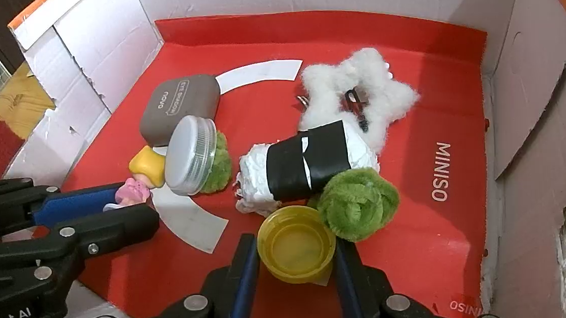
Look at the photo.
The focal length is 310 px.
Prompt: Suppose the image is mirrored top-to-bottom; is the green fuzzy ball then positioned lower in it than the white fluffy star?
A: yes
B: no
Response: B: no

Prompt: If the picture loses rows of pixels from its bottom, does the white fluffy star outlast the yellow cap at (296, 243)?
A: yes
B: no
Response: A: yes

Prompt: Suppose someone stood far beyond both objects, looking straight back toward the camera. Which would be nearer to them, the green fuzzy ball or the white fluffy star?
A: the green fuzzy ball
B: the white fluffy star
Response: B: the white fluffy star

